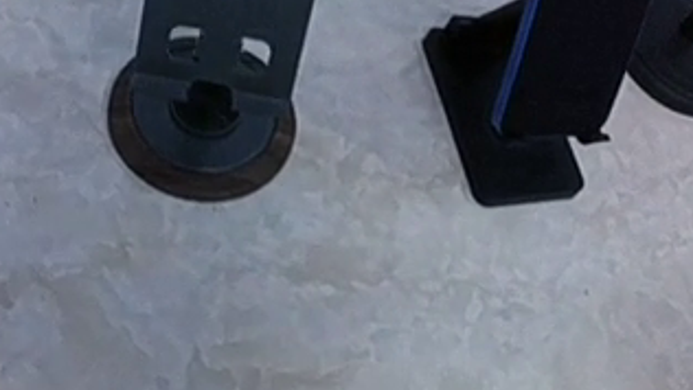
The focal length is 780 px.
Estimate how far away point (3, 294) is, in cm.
30.9
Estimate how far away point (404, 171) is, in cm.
40.1
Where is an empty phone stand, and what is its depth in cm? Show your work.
Pixel: (222, 1)
Edge pixels: (140, 19), (302, 47)
Span in the image = √((302 - 140)² + (47 - 19)²) = 164 px
True span ≈ 6.8 cm
Depth = focal length · true span / span in the image = 780 · 6.8 / 164 = 32.3 cm
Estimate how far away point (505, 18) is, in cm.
41.8
